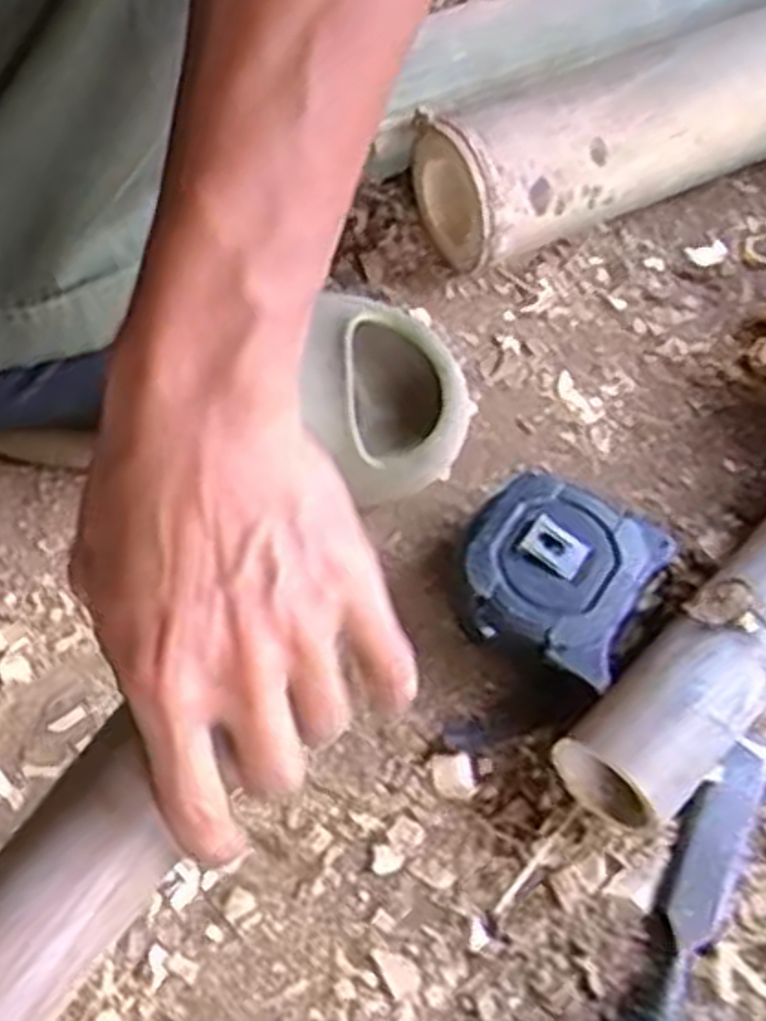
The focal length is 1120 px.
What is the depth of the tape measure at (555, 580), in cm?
49.4
